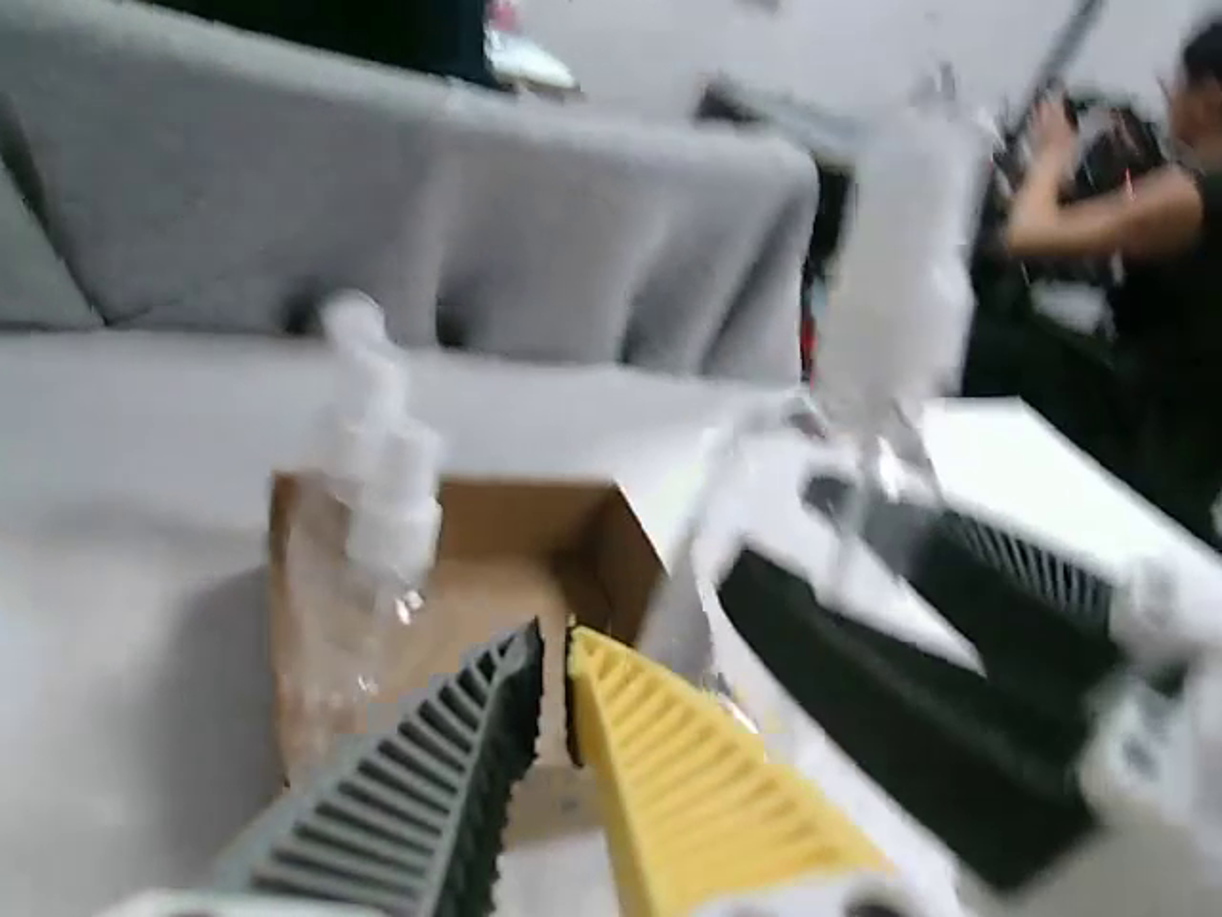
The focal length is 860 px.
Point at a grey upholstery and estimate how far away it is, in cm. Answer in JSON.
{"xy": [222, 176], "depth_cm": 41.7}
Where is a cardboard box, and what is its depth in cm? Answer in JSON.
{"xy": [554, 553], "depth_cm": 41.8}
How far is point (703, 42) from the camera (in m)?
2.287
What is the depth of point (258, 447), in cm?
43.6
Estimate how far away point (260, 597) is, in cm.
36.0
